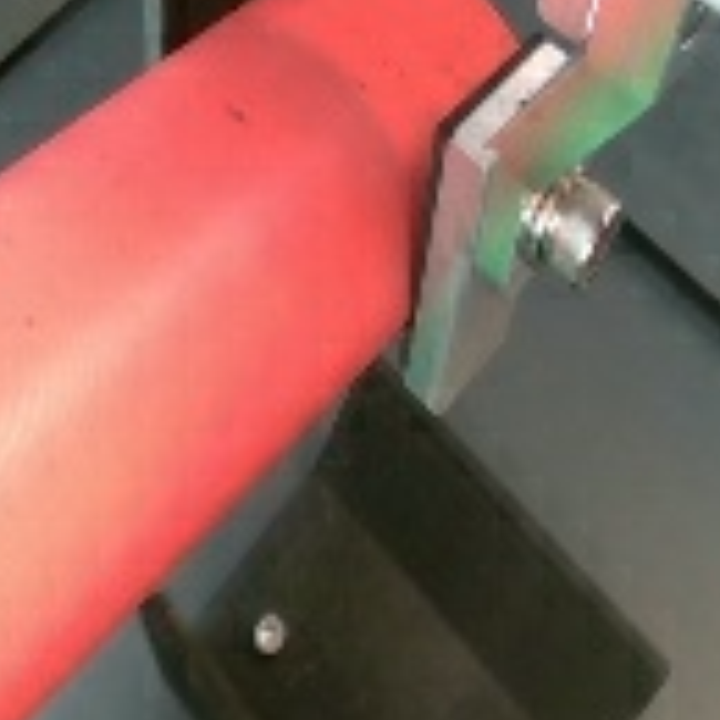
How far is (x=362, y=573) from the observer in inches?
11.87

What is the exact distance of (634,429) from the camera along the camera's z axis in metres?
0.339

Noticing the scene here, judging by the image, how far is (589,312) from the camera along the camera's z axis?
0.358m

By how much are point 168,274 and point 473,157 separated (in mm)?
42

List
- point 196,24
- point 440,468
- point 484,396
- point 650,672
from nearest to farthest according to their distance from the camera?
point 196,24
point 650,672
point 440,468
point 484,396

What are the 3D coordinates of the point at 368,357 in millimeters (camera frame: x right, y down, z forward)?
(1, 0, 144)

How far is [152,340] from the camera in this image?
0.111 meters

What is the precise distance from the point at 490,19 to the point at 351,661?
182 mm

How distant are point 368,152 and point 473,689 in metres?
0.191

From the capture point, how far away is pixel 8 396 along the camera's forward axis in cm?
10.1

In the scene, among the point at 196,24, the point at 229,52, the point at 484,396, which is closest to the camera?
the point at 229,52

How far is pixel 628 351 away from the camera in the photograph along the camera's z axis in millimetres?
352

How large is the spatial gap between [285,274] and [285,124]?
0.019 m

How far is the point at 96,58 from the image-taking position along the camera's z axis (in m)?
0.391

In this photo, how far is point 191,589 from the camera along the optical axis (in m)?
0.301

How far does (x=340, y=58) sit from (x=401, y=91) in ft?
0.035

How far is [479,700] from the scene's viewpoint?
28.8cm

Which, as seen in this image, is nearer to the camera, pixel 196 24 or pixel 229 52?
pixel 229 52

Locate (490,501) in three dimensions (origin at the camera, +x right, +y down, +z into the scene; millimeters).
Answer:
(41, 34, 284)

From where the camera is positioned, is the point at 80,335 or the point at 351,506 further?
the point at 351,506

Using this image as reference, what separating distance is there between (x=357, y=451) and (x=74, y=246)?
0.200 meters

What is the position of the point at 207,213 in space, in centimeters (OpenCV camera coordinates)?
(-2.1, -1.5, 12.0)

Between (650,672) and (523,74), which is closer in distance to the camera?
(523,74)
